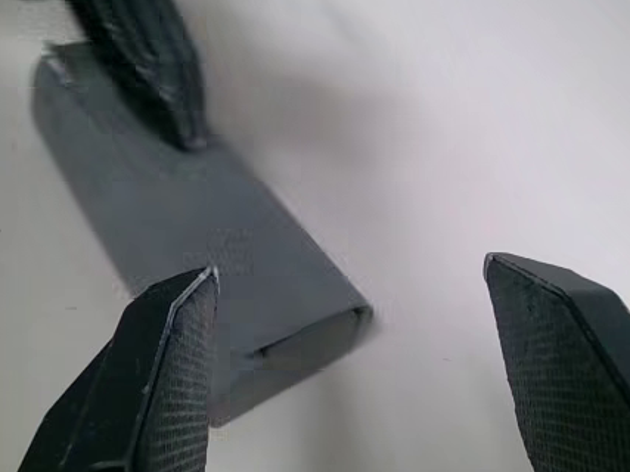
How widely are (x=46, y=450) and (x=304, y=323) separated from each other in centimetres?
12.6

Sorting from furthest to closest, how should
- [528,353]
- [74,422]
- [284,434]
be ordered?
[284,434]
[528,353]
[74,422]

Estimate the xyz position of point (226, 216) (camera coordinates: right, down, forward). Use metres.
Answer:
(-0.031, -0.007, 0.204)

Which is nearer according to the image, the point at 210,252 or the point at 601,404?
the point at 601,404

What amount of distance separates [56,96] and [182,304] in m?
0.175

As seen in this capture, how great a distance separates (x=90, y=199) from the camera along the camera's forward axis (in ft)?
0.693

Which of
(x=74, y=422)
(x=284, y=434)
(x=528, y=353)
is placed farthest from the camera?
(x=284, y=434)

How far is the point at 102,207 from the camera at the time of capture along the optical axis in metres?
0.207

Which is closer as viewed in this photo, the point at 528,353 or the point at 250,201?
the point at 528,353

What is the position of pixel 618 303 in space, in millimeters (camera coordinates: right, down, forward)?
(38, 9, 75)

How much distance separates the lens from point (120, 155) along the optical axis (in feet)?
0.690

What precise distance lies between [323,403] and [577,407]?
0.130m

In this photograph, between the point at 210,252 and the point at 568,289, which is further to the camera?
the point at 210,252

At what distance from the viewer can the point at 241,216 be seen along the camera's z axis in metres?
0.206

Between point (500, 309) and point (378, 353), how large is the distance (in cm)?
11.5

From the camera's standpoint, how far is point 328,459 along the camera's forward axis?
178 mm

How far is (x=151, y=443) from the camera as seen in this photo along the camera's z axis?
0.202 feet

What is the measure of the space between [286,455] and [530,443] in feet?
0.353

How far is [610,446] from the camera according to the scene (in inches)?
2.53

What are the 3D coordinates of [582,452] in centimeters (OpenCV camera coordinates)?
(3.2, 2.6, 7.0)

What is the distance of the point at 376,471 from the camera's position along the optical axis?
177mm

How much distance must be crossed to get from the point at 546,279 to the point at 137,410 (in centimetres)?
5.7

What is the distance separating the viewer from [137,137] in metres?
0.216
